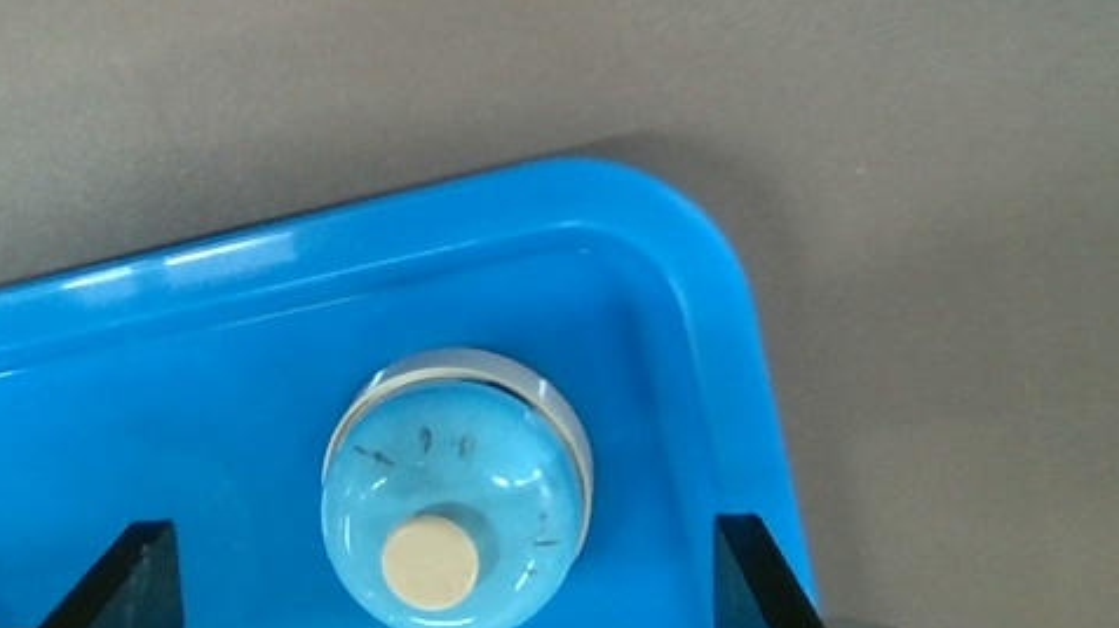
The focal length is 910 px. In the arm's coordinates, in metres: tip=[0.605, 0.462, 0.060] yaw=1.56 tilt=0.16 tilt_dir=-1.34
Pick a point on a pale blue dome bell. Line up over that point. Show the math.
Pale blue dome bell: at (460, 462)
Where the gripper would land: (468, 476)
Error right in the image ≈ -0.002 m
Error up in the image ≈ 0.002 m
Image right, in the arm's axes = (cos(yaw), sin(yaw)) = (cos(1.56), sin(1.56)) = (0.011, 1.000)
Image up, in the arm's axes = (-sin(yaw), cos(yaw)) = (-1.000, 0.011)
Move = error right × image right + error up × image up = -0.002 × (0.011, 1.000) + 0.002 × (-1.000, 0.011) = (-0.002, -0.002) m
Target = tip + move = (0.605, 0.462) + (-0.002, -0.002) = (0.603, 0.460) m
Length of the move = √((-0.002)² + (-0.002)²) = 0.003 m
Lined up to begin with (within 0.02 m)? 0.003 < 0.02, so yes
